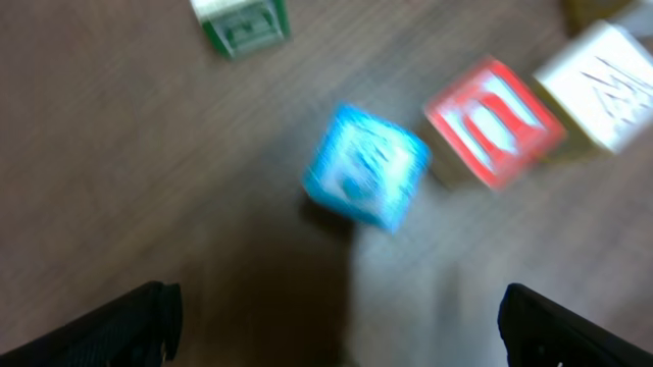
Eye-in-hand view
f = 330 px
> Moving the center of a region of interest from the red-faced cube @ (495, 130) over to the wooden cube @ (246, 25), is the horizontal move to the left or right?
Left.
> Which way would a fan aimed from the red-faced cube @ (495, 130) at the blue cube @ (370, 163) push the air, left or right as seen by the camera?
Left.
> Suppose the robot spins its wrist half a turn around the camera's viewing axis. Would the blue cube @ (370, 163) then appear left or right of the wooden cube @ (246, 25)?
Left.
